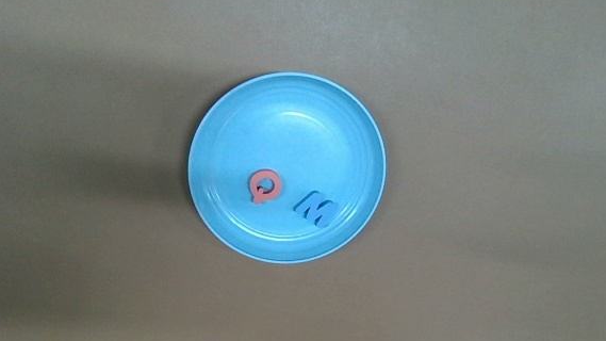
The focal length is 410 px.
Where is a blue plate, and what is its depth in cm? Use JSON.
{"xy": [297, 126], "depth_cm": 41.5}
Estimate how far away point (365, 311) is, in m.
0.514
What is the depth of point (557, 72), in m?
0.430
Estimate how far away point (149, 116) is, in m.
0.397
